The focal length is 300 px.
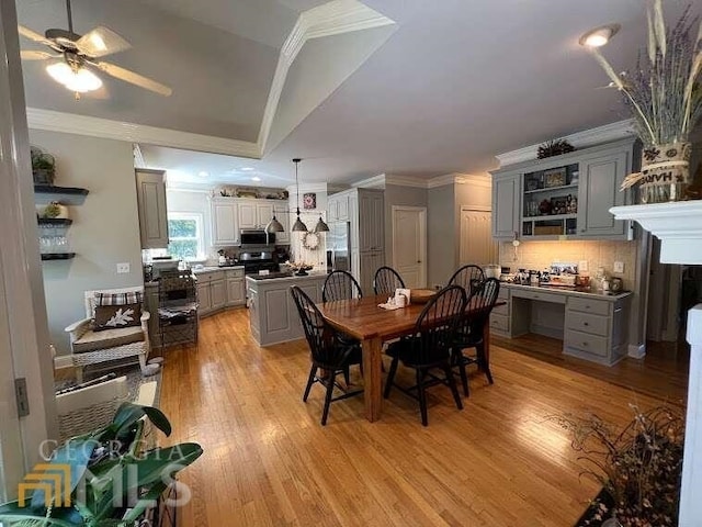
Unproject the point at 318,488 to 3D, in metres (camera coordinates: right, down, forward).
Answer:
(-0.19, 1.32, 1.74)

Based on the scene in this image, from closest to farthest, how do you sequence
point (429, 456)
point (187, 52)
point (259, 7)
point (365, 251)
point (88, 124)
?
1. point (429, 456)
2. point (259, 7)
3. point (187, 52)
4. point (88, 124)
5. point (365, 251)

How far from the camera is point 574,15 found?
1.69 metres

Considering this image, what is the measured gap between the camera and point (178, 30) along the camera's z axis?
8.72ft

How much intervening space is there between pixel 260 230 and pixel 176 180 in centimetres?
186

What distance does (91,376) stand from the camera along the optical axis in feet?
10.3

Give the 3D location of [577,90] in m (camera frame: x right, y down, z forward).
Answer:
(1.93, -1.47, 2.54)

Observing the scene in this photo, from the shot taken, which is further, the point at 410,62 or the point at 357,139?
the point at 357,139

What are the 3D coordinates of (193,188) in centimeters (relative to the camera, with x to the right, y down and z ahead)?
(-325, -155, 613)

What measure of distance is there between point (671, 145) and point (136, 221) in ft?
15.0

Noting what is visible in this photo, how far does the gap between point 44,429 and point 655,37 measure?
2201 mm

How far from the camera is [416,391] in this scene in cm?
270

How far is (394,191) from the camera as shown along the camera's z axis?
18.5 feet

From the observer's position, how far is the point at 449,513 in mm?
1558

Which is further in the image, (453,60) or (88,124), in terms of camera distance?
(88,124)

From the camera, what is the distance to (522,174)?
13.1 ft

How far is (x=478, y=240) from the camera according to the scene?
596cm

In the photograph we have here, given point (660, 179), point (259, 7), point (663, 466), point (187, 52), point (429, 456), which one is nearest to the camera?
point (660, 179)

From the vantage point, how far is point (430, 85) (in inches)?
93.3

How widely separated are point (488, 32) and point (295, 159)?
10.2ft

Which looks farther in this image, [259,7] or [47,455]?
[259,7]

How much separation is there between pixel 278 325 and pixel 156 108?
3009mm

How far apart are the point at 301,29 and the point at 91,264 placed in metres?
3.44
